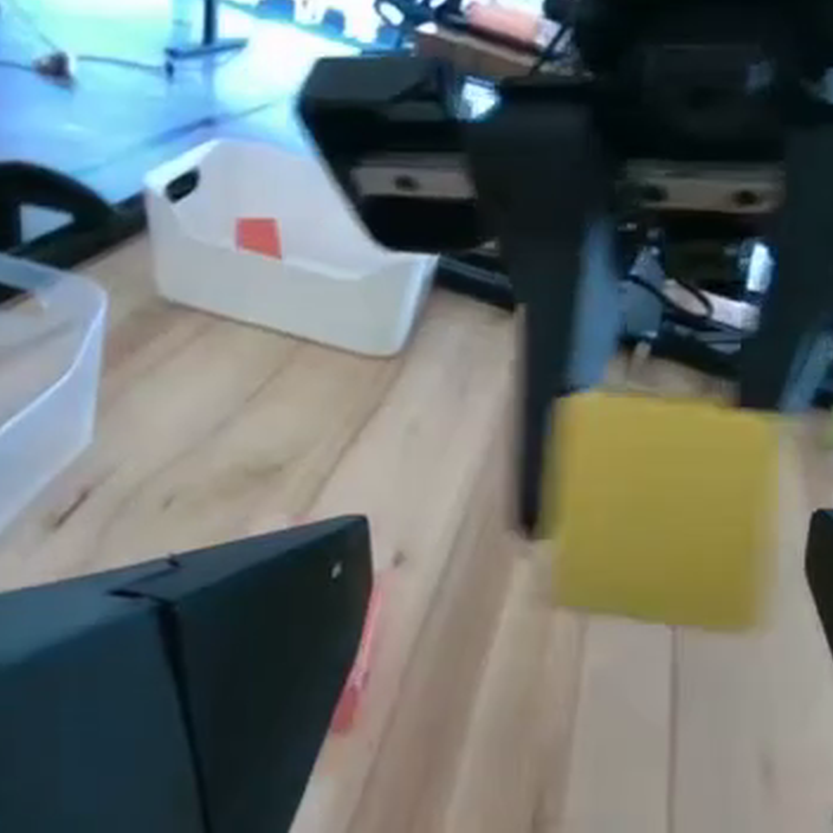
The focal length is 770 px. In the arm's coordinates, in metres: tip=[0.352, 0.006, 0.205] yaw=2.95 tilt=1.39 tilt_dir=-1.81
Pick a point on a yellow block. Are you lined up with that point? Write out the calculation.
Yellow block: at (663, 465)
Spot straight below the gripper: (592, 549)
Gap right in the picture ≈ 0.004 m
Gap up in the picture ≈ -0.001 m
Picture right, in the arm's axes = (cos(yaw), sin(yaw)) = (cos(2.95), sin(2.95)) = (-0.982, 0.190)
Picture up, in the arm's axes = (-sin(yaw), cos(yaw)) = (-0.190, -0.982)
Move = gap right × picture right + gap up × picture up = 0.004 × (-0.982, 0.190) + (-0.001) × (-0.190, -0.982) = (-0.004, 0.002) m
Goal = tip + move = (0.352, 0.006) + (-0.004, 0.002) = (0.348, 0.008) m
Distance to move = √((-0.004)² + 0.002²) = 0.004 m
Lined up (within 0.02 m)? 0.004 < 0.02, so yes
